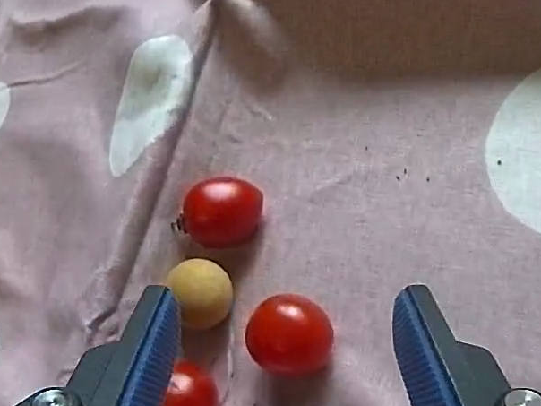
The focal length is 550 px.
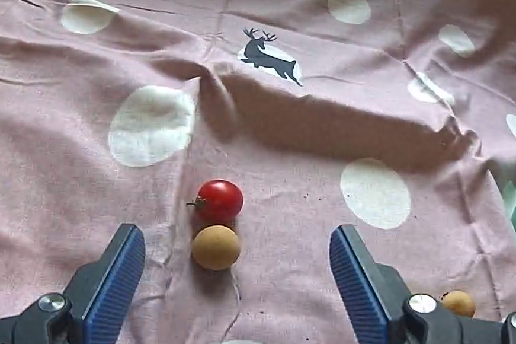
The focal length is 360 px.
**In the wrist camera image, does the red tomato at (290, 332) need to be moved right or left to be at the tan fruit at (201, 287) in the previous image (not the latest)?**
left

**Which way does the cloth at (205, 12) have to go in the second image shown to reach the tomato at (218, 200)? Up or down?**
down

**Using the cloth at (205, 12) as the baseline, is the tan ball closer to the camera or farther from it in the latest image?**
closer

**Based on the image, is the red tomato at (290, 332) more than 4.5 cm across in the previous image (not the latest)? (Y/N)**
N

